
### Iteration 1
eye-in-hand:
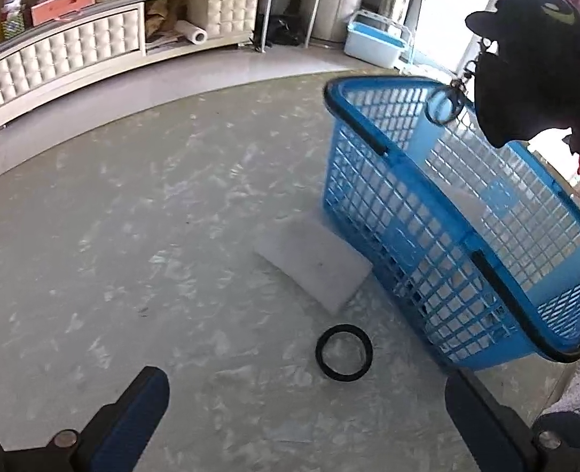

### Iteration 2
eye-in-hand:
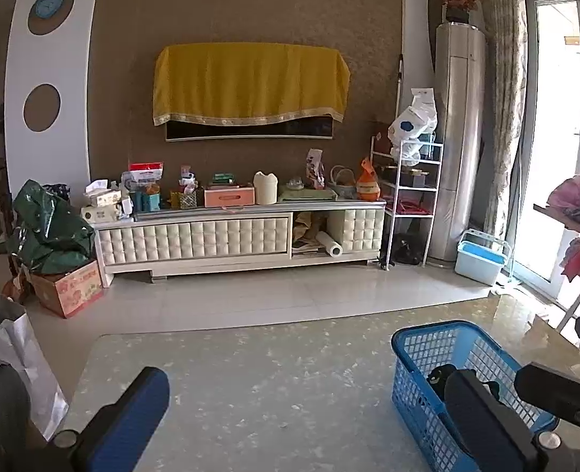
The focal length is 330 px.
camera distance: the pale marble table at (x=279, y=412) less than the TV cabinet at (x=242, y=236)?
yep
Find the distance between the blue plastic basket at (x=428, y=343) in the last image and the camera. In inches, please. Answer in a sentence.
It's roughly 19.4 inches from the lens.
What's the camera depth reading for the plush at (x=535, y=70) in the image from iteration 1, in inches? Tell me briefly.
Maybe 4.9 inches.
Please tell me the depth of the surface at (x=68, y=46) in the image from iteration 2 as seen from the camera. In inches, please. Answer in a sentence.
It's about 56.4 inches away.
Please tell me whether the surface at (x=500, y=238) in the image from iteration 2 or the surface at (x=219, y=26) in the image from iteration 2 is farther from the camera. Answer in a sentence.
That would be the surface at (x=500, y=238) in the image from iteration 2.
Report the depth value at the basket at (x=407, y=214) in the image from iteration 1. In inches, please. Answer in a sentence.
The basket at (x=407, y=214) in the image from iteration 1 sits about 8.6 inches away.
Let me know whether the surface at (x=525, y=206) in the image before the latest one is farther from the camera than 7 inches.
yep
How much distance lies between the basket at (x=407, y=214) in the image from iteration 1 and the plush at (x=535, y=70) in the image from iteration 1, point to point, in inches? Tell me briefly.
~5.2 inches
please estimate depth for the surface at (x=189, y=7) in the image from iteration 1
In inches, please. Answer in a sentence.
It's about 54.7 inches away.
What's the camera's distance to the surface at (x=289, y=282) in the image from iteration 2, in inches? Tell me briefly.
Close to 71.7 inches.
